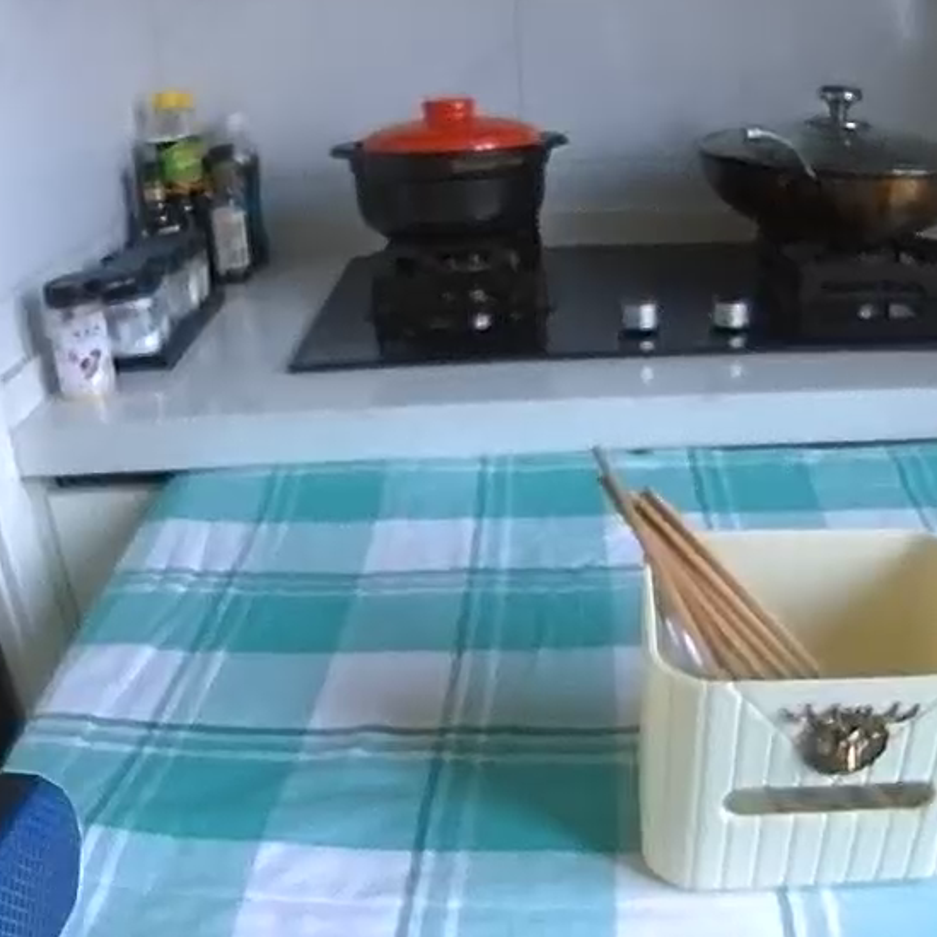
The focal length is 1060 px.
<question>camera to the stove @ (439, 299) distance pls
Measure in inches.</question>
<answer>Measured from the camera, the stove @ (439, 299) is 43.2 inches away.</answer>
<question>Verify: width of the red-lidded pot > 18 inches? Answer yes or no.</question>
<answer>no</answer>
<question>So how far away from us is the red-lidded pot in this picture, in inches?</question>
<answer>The scene depth at the red-lidded pot is 41.0 inches.</answer>
